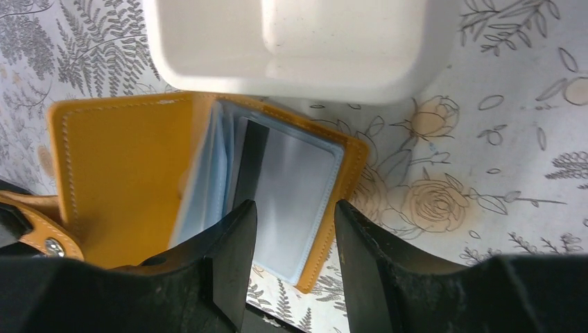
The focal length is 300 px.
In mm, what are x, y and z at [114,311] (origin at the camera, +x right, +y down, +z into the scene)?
(-25, 20, 41)

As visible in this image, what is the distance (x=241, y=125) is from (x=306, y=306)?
4.86 inches

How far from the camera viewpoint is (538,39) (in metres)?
0.10

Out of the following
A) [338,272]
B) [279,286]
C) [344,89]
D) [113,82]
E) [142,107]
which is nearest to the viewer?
[344,89]

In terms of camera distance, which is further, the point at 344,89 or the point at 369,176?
the point at 369,176

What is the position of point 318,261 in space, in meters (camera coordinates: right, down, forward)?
(0.013, 0.054, 0.177)

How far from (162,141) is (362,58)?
3.87 inches

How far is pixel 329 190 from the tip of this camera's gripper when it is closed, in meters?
0.02

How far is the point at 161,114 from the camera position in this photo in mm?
135

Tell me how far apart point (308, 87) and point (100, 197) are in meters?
0.10

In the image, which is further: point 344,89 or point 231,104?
point 231,104

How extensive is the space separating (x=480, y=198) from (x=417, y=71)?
0.09 m

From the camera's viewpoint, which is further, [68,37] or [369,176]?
[68,37]

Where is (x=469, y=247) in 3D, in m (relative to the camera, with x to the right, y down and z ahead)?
(0.077, 0.034, 0.133)

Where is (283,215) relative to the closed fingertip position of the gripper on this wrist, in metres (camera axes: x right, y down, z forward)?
(-0.007, 0.008, 0.026)

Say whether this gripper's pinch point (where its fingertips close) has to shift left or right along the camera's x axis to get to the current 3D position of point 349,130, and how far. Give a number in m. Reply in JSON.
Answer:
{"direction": "right", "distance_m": 0.026}

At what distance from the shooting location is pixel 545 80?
0.339ft

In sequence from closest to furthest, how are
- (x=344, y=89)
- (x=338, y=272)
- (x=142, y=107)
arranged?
(x=344, y=89) < (x=142, y=107) < (x=338, y=272)

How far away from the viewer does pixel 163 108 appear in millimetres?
135

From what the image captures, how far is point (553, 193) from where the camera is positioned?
112 millimetres

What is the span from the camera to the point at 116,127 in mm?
119

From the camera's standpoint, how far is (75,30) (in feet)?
0.77

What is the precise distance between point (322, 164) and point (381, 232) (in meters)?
0.06

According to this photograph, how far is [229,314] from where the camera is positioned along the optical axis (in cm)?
9.1

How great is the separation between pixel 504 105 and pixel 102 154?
0.16 metres

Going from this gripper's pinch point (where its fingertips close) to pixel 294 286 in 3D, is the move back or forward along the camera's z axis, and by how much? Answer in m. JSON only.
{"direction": "forward", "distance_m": 0.045}

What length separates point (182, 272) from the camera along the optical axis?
0.197 feet
